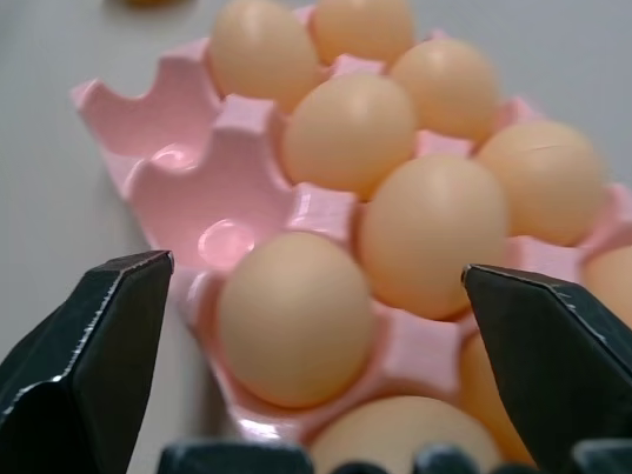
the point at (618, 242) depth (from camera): 0.14 m
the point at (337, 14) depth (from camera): 0.19 m
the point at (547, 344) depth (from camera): 0.08 m
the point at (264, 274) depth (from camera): 0.11 m
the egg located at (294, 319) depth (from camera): 0.11 m
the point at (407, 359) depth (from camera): 0.11 m
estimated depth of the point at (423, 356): 0.11 m
